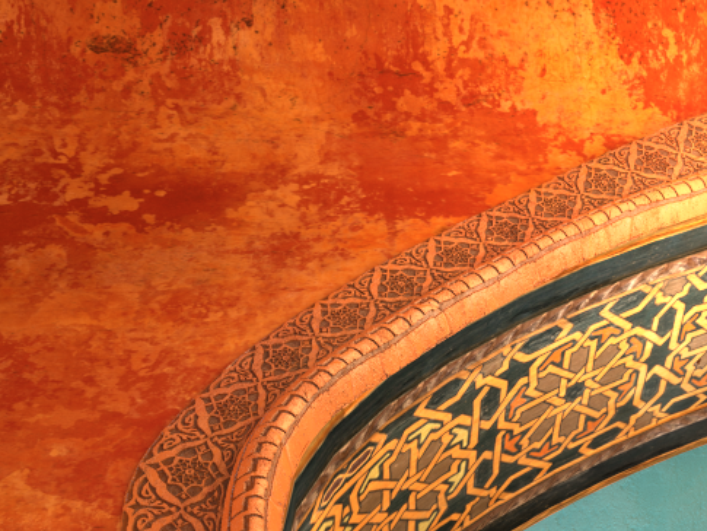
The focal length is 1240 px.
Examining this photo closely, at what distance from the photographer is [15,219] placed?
11.6ft

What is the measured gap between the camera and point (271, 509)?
8.86 ft

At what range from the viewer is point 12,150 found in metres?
3.74

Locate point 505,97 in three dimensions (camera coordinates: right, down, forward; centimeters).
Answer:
(44, -51, 392)

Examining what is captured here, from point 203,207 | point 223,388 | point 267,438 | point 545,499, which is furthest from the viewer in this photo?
point 545,499

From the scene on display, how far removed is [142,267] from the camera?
3.40m

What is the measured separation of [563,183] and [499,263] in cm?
51

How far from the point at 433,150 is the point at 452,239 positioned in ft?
1.39

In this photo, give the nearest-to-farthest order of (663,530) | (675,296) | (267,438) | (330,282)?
1. (267,438)
2. (330,282)
3. (675,296)
4. (663,530)

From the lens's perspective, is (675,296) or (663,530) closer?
(675,296)

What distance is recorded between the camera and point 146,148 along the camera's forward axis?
148 inches

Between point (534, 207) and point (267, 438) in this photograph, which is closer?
point (267, 438)

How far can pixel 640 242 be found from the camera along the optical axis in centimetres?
362

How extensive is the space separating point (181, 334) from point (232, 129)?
822 millimetres

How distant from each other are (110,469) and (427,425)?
2.95 feet

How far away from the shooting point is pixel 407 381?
10.7 feet

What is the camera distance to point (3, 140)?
376cm

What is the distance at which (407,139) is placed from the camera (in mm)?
3841

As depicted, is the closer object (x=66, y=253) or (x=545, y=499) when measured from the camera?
(x=66, y=253)

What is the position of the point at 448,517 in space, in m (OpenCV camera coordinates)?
(0.27, 0.75, 3.80)

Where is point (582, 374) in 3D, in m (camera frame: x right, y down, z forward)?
(0.68, 0.32, 3.84)

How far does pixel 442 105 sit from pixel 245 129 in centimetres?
56

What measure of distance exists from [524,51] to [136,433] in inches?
68.3
